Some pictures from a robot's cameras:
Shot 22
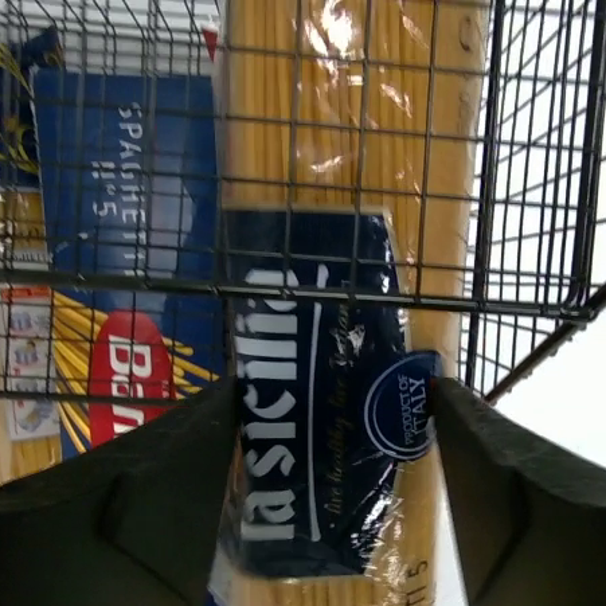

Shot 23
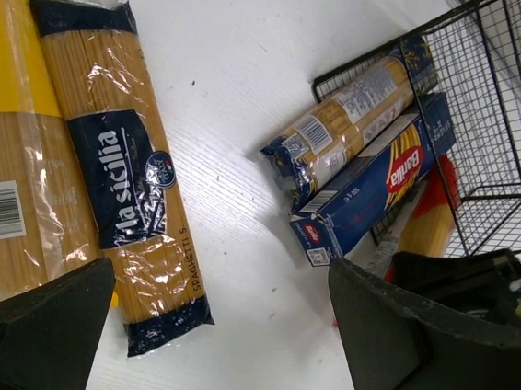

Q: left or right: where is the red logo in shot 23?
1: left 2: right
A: 2
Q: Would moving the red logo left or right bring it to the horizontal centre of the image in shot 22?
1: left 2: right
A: 2
